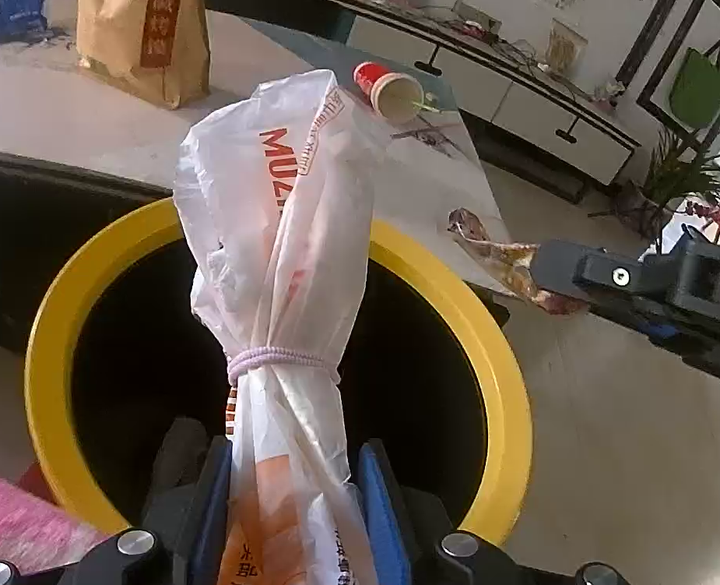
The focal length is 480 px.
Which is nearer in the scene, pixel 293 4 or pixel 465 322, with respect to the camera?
pixel 465 322

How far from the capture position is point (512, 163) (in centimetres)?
192.3

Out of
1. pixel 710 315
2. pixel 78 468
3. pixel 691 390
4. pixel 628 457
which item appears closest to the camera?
pixel 710 315

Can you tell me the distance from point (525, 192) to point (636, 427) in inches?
42.03

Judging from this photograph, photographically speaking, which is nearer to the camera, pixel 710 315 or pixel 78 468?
pixel 710 315

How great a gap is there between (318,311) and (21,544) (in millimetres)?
106

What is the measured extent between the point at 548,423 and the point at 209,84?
3.233 feet

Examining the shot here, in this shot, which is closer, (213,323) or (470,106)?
(213,323)

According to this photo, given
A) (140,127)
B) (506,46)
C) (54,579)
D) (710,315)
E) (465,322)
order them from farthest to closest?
1. (506,46)
2. (140,127)
3. (465,322)
4. (710,315)
5. (54,579)

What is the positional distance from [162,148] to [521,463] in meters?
0.44

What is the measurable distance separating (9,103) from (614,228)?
2.35m

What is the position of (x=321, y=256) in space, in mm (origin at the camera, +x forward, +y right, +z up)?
(127, -10, 10)

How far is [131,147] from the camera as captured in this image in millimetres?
446

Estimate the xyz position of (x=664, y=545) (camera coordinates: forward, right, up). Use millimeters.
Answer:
(908, 802, -605)

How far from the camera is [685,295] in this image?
0.318ft

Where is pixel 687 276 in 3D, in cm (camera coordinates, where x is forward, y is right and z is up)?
(9.8, 8.1, 0.6)

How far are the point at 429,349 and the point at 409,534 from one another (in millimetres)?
248

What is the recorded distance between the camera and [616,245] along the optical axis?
1944mm

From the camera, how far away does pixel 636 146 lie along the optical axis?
1742mm

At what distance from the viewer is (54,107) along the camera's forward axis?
17.97 inches

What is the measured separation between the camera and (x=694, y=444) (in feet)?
4.06

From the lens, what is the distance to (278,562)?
0.304ft

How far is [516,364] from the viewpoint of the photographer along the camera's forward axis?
282mm
